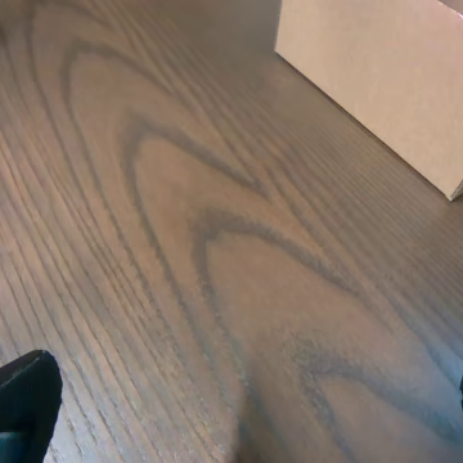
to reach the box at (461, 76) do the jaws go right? yes
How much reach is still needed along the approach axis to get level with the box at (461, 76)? 6.6 inches
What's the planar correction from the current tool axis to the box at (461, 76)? 4.4 inches to the right; 2.1 inches up
